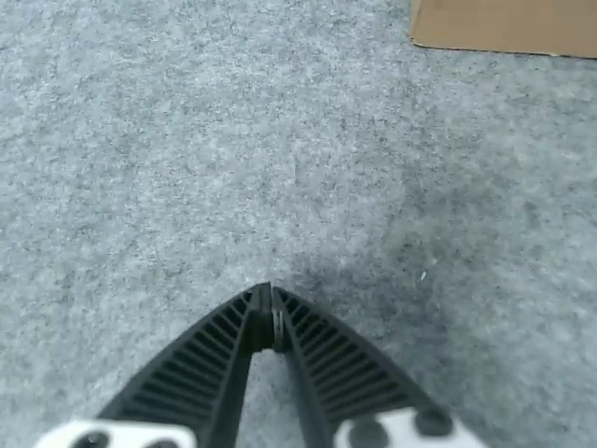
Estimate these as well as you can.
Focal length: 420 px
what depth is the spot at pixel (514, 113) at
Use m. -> 0.190 m
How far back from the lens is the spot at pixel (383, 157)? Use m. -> 0.185 m
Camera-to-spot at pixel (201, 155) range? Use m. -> 0.189 m
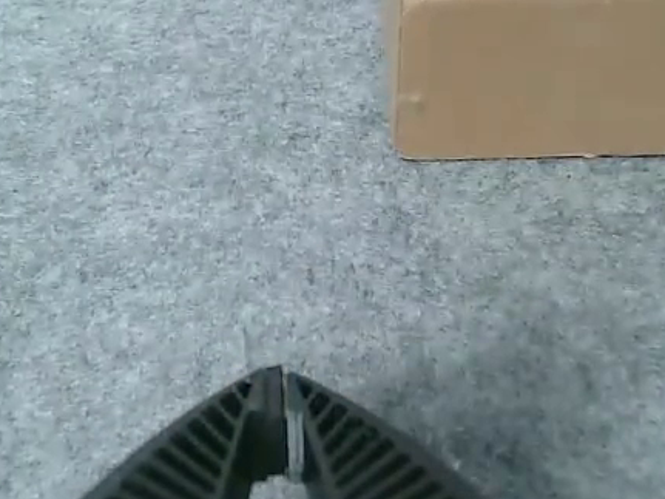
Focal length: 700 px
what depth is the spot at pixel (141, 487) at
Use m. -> 0.097 m
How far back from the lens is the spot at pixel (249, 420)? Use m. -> 0.117 m
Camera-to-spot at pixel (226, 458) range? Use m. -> 0.106 m
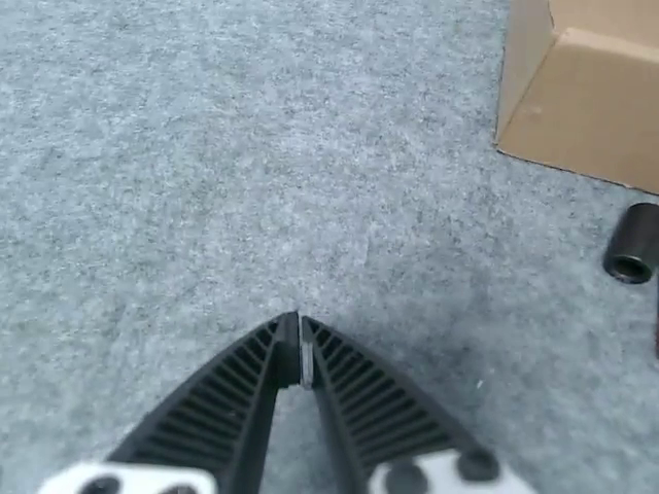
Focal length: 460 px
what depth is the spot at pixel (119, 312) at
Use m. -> 0.182 m
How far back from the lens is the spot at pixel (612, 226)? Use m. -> 0.219 m
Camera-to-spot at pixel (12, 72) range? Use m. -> 0.238 m
